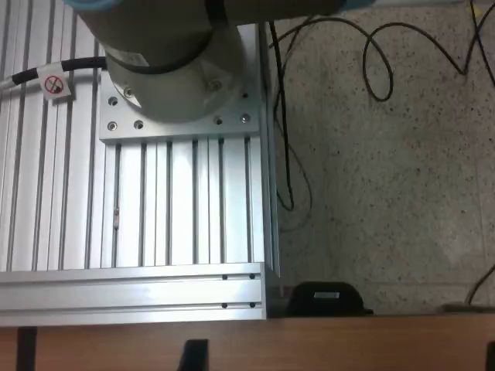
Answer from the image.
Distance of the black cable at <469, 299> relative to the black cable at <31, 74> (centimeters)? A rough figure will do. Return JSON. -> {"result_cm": 117}
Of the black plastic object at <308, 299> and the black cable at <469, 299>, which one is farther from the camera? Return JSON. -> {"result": "black cable"}
